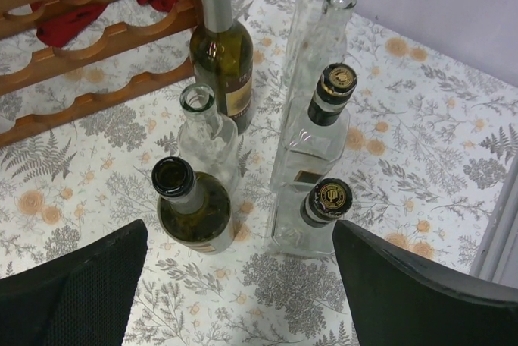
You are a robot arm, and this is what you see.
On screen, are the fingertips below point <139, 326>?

No.

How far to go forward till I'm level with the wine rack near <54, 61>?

The axial distance from the jaws to the wine rack near <54, 61> is 31.1 cm.

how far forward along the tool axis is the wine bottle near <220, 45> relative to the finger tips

Only counting the approach direction, the wine bottle near <220, 45> is forward of the fingertip plane by 25.5 cm.

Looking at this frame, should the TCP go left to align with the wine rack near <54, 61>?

yes

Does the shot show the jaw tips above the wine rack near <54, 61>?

No.

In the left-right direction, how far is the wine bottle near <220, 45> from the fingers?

The lateral shift required before the jaws line up with the wine bottle near <220, 45> is 2.3 cm to the left.

